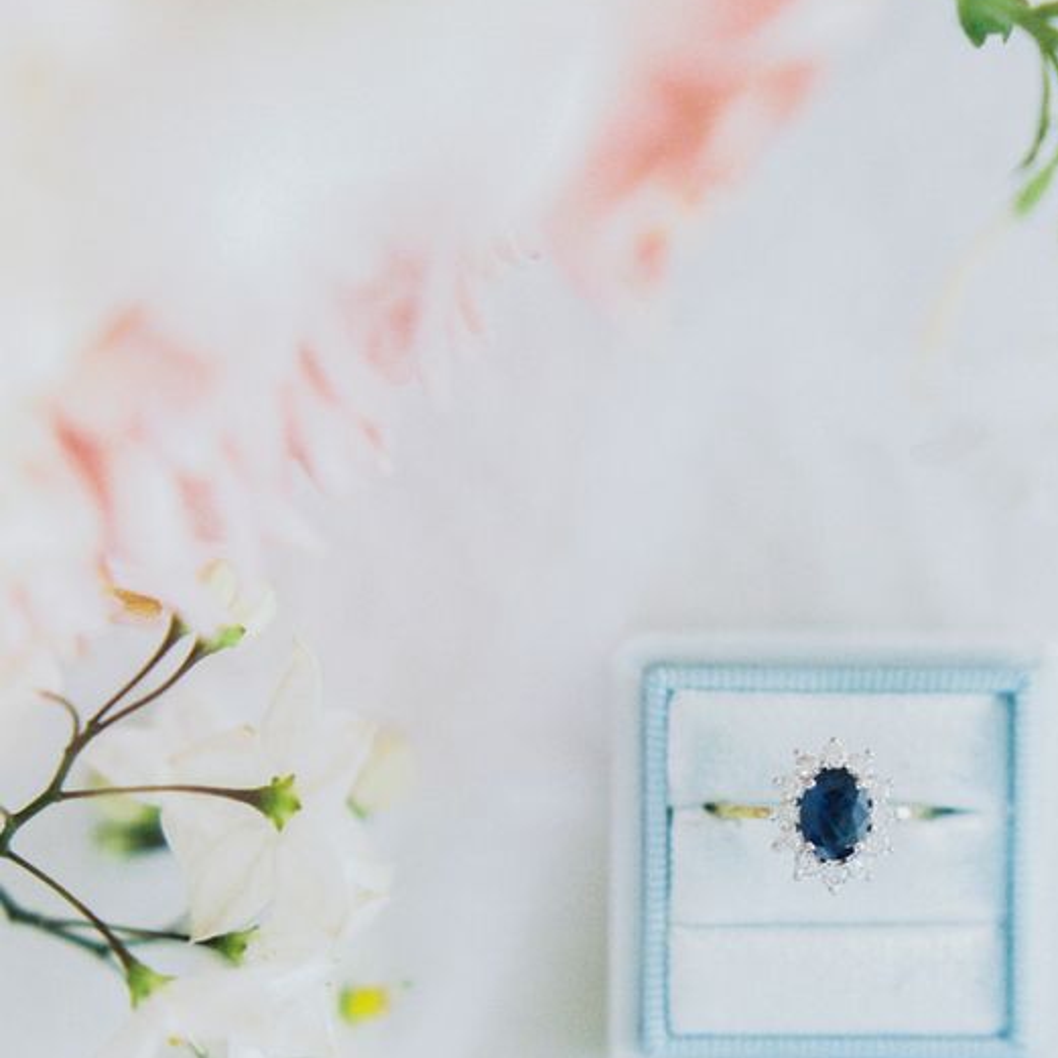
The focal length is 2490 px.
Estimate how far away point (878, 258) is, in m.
0.30
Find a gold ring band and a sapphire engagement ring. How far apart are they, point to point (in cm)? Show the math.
Gold ring band: at (774, 811), depth: about 29.4 cm
Sapphire engagement ring: at (833, 813), depth: about 28.4 cm
Gap in the image plane: about 0.7 cm
Depth gap = 29.4 - 28.4 = 1.0 cm
Distance = sqrt(gap in the image plane^2 + depth gap^2) = sqrt(0.7^2 + 1.0^2) = 1.2 cm
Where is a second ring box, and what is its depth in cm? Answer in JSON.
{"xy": [833, 860], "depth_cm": 28.7}
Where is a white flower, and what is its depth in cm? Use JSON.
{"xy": [279, 845], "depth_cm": 25.8}
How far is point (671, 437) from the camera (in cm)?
30.2
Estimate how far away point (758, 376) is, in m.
0.30
